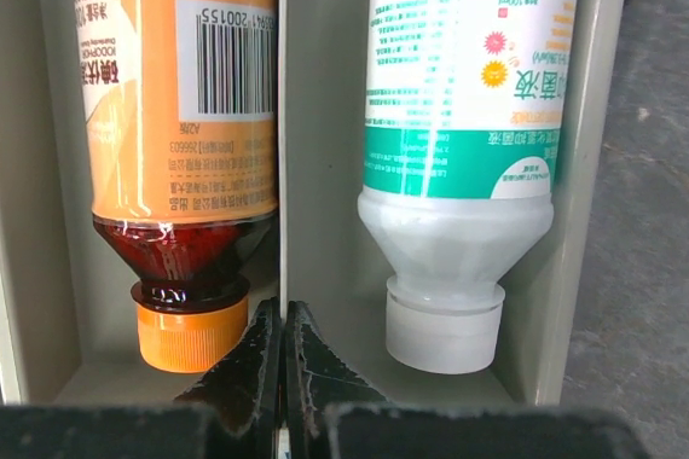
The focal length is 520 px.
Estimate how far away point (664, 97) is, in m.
0.159
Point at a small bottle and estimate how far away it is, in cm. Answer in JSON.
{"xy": [173, 15], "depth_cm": 10.2}
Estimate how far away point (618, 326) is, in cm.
18.2
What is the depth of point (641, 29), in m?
0.156
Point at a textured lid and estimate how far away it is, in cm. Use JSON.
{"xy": [187, 341], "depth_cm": 12.4}
